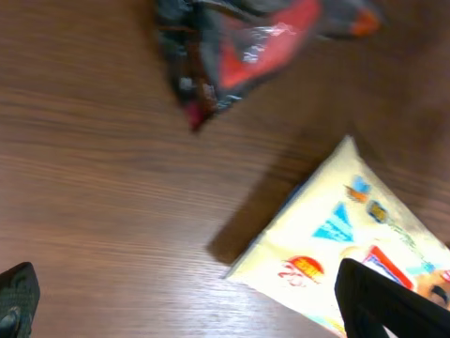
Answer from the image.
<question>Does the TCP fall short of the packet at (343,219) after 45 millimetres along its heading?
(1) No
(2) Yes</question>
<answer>2</answer>
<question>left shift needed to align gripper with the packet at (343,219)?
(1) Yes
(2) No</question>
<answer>2</answer>
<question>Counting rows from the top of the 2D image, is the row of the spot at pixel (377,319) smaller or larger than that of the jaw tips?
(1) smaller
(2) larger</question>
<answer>2</answer>
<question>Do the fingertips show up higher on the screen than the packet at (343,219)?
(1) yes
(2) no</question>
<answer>2</answer>
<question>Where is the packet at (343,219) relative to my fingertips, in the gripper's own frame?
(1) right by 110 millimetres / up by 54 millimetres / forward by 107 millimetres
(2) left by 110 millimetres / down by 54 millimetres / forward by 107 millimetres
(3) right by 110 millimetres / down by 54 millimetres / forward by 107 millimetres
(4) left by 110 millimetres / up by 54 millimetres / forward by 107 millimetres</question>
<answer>3</answer>
